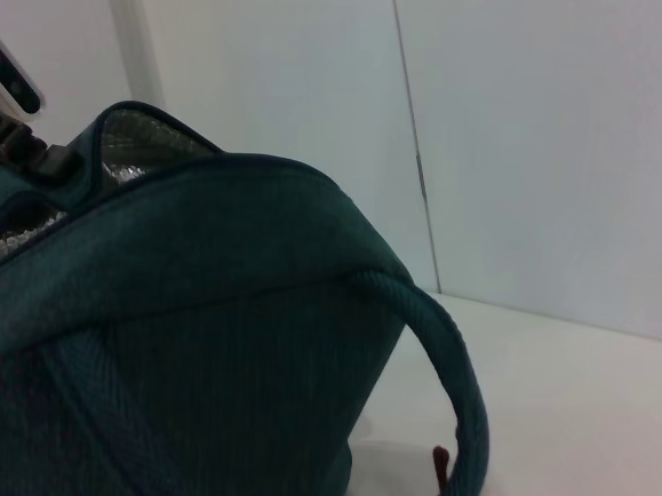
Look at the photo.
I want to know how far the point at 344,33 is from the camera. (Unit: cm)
67.4
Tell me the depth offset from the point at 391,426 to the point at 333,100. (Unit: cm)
19.5
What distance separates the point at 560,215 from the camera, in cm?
56.4
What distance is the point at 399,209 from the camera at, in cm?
72.3
